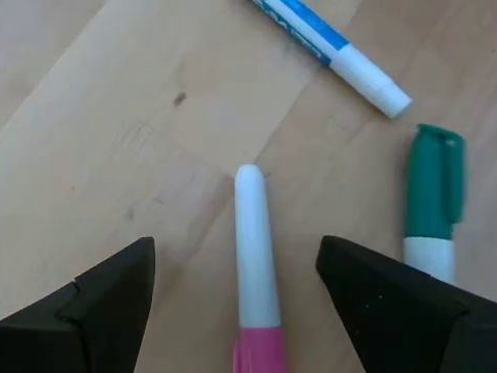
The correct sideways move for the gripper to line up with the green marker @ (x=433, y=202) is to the right.
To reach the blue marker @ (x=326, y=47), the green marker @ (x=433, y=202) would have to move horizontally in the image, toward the left.
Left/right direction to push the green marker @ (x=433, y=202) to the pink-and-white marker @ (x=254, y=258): left.
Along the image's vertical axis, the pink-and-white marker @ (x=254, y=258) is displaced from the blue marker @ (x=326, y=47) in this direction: down.
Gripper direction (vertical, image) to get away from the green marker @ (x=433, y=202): down.
